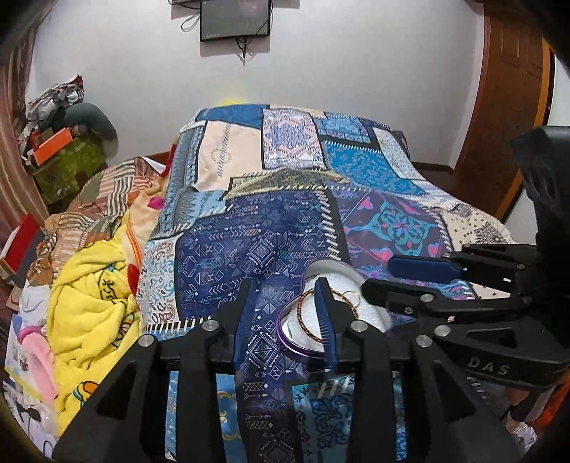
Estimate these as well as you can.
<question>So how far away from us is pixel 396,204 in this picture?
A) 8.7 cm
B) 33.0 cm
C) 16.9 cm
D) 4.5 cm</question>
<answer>B</answer>
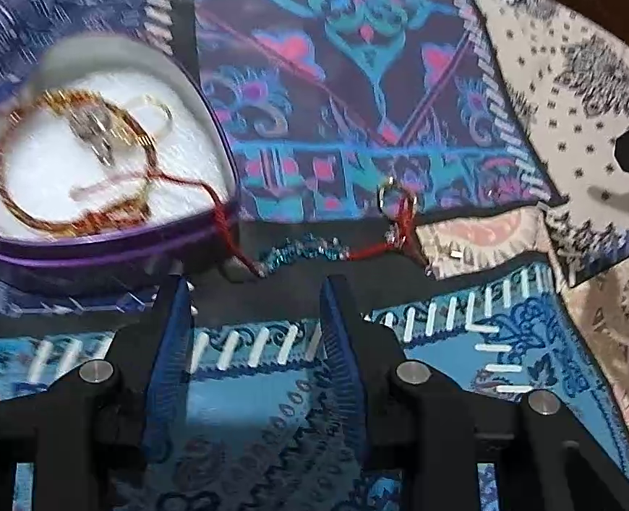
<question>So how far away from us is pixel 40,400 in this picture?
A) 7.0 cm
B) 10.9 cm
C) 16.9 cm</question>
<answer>A</answer>
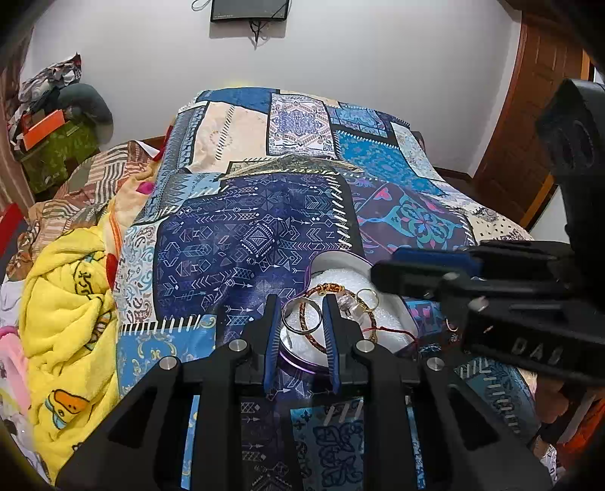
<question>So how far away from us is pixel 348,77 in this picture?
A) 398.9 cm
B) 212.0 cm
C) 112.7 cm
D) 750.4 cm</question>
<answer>C</answer>
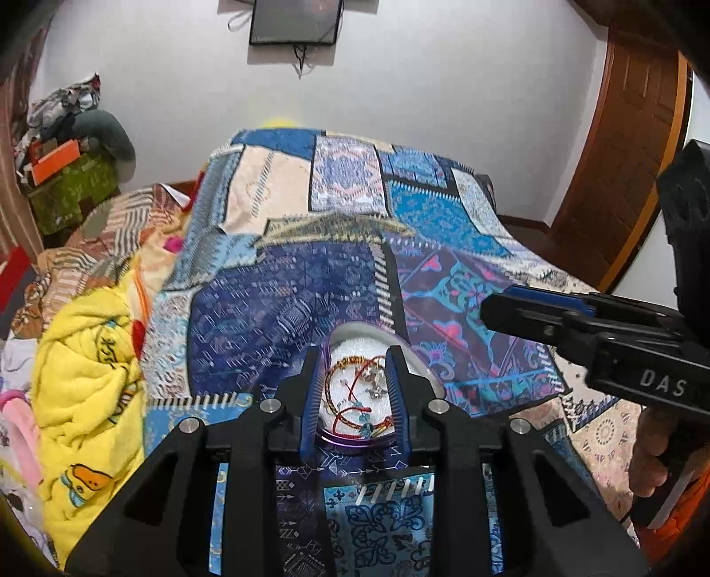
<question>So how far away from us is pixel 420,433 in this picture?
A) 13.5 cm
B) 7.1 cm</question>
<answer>B</answer>
